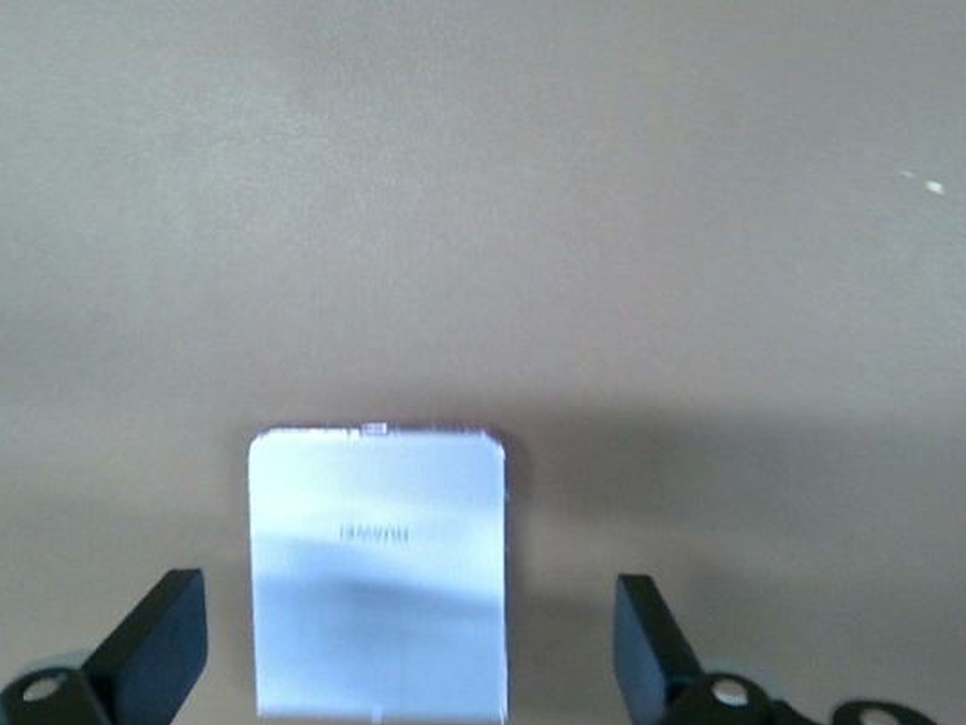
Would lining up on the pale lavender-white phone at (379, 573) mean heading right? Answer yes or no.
no
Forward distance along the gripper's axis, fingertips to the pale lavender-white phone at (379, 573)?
around 1.3 inches
